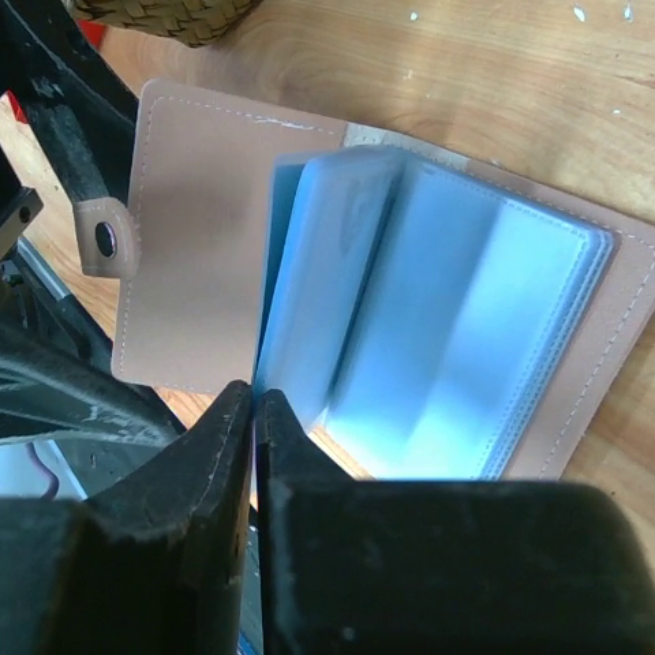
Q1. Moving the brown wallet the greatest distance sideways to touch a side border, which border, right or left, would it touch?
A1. Right

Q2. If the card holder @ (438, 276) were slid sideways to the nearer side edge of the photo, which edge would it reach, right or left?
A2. Right

